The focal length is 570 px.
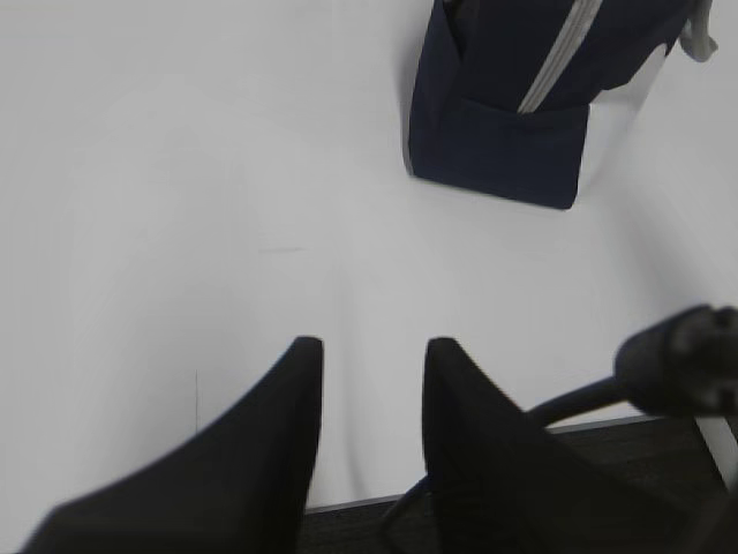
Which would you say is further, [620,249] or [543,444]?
[620,249]

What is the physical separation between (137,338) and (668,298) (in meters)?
0.37

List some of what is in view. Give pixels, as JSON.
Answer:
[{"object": "black cable", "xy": [679, 365]}]

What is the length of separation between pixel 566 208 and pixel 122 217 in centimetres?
34.2

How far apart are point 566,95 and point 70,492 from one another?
0.41 metres

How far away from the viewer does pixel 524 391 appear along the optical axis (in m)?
0.36

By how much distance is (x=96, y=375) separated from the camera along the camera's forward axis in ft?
1.18

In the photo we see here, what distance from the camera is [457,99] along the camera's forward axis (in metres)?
0.41

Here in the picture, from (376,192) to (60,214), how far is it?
0.24 metres

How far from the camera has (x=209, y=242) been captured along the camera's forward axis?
41.9 cm

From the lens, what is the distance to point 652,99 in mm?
527

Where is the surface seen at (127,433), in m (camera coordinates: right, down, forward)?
(-0.144, 0.104, 0.340)

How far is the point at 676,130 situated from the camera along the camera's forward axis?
506mm

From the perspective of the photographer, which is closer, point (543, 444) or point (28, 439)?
point (543, 444)

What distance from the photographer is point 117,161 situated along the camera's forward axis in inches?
18.02

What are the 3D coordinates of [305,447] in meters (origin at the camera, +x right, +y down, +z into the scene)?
(-0.011, 0.032, 0.095)

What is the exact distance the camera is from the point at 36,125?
47.5 centimetres

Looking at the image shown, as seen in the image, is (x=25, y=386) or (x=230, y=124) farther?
(x=230, y=124)
